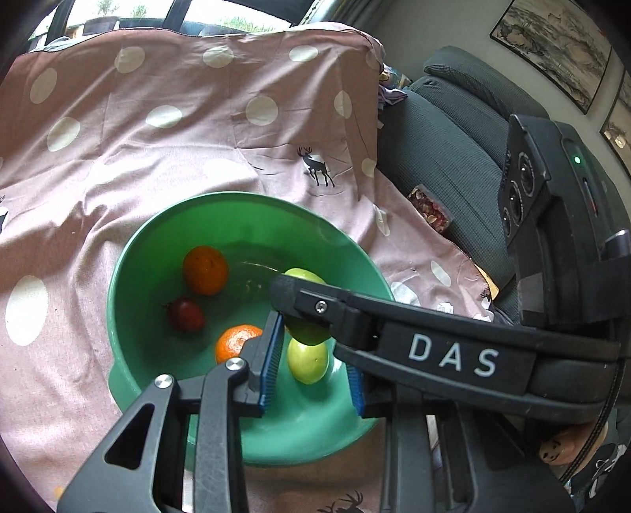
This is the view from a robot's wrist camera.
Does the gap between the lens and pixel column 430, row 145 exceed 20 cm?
yes
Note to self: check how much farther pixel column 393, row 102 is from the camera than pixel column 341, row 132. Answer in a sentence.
The difference in camera distance, pixel column 393, row 102 minus pixel column 341, row 132, is 15.0 cm.
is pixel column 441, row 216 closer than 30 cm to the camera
no
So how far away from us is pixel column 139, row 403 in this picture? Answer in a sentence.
The camera's distance to pixel column 139, row 403 comes out to 4.9 cm.
